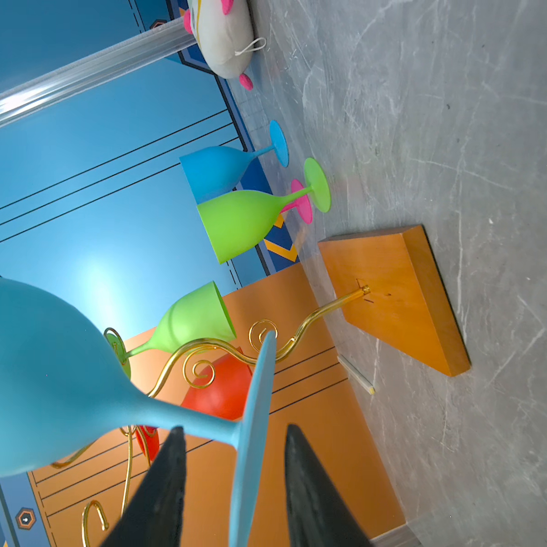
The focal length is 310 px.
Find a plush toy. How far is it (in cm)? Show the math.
Position in the image: (216, 21)
Endpoints: (202, 54), (252, 29)
Apparent size = √((252 − 202)² + (54 − 29)²) = 56 px
Actual size ≈ 7.4 cm
Distance = focal length × actual size ÷ apparent size = 310 × 7.4 ÷ 56 = 41.0 cm
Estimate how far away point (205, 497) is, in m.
0.70
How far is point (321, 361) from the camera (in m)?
0.72
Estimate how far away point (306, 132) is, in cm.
39.8
